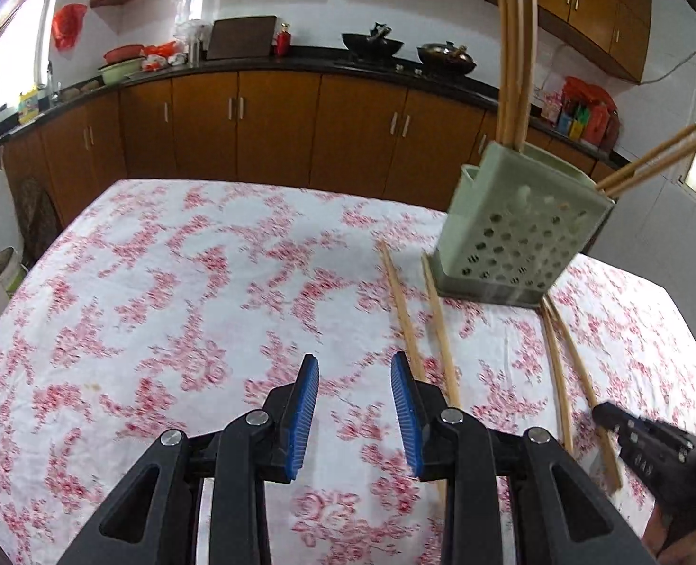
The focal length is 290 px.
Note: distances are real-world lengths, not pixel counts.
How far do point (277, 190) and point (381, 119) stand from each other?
3.411ft

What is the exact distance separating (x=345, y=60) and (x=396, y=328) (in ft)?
5.08

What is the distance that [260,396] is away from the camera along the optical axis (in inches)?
6.36

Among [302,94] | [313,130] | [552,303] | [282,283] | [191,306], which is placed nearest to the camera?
[191,306]

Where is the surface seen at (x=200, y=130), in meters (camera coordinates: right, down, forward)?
(-0.726, -0.746, 1.161)

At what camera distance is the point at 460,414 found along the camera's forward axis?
75 mm

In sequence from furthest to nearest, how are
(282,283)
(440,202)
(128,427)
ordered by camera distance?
(440,202), (282,283), (128,427)

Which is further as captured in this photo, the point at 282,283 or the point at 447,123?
the point at 447,123

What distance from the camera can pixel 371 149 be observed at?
4.096ft

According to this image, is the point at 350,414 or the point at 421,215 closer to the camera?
the point at 350,414

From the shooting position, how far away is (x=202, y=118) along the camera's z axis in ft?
3.67

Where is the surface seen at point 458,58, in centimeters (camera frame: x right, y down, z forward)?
(52.2, -109.3, 102.9)

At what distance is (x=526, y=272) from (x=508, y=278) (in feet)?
0.06

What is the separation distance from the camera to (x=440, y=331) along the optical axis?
0.711ft

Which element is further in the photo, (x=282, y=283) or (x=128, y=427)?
(x=282, y=283)

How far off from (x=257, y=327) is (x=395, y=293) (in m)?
0.11

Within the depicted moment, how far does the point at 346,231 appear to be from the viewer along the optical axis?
0.964 ft

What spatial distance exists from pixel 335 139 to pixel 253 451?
1349 millimetres

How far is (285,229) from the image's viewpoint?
27.9 centimetres

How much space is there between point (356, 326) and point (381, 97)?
120.6cm

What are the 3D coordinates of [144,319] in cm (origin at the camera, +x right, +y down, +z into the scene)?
(-15.4, 2.7, 18.1)

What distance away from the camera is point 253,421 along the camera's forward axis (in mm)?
74

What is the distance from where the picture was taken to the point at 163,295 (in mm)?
201
